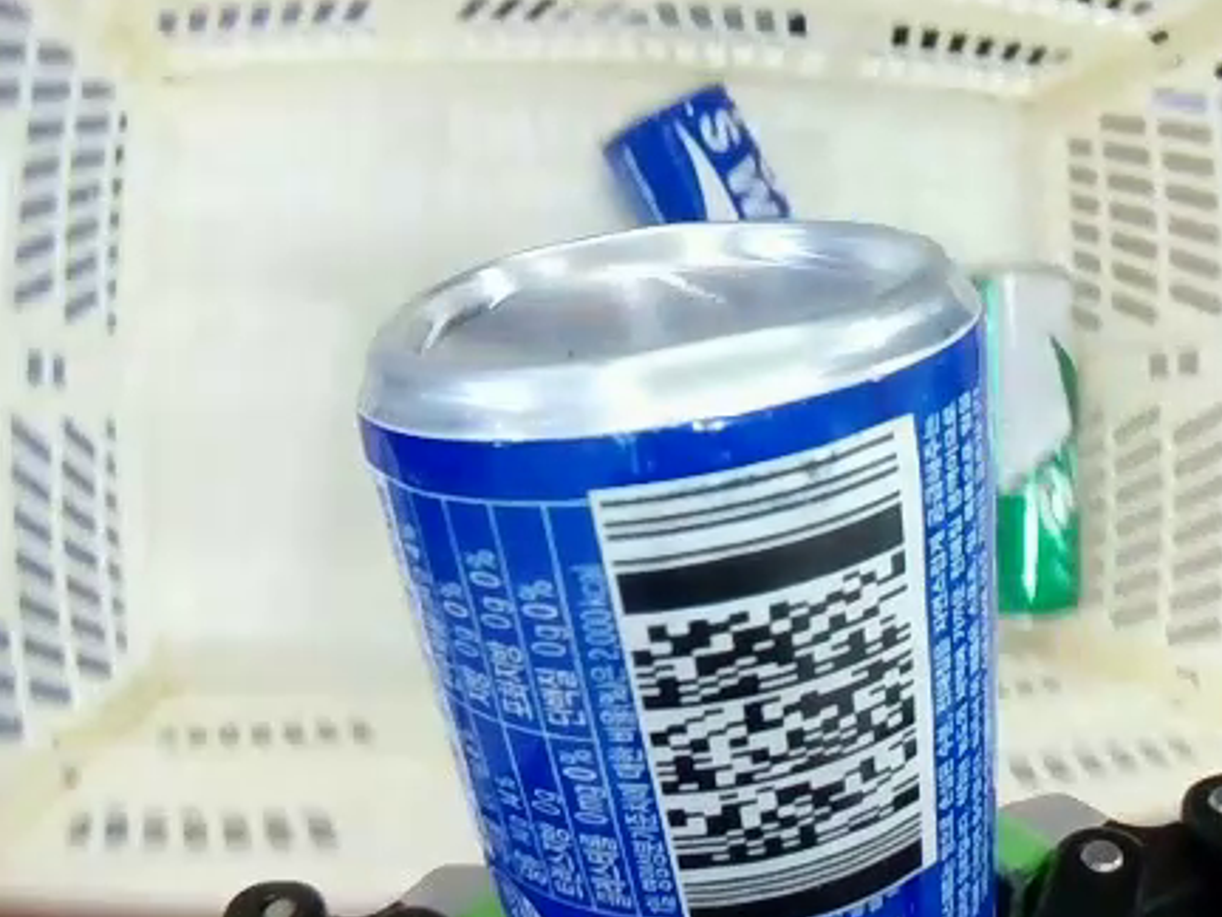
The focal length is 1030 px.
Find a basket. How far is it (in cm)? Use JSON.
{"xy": [205, 80], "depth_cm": 34.2}
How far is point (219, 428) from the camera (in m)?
0.35
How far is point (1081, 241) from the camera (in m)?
0.39
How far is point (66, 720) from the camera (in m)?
0.26
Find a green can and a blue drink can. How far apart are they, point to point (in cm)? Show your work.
Green can: at (1036, 397), depth: about 36.6 cm
Blue drink can: at (677, 457), depth: about 7.5 cm
Difference in the image plane: about 13.3 cm
Depth difference = 36.6 - 7.5 = 29.1 cm
Distance = sqrt(difference in the image plane^2 + depth difference^2) = sqrt(13.3^2 + 29.1^2) = 32.0 cm
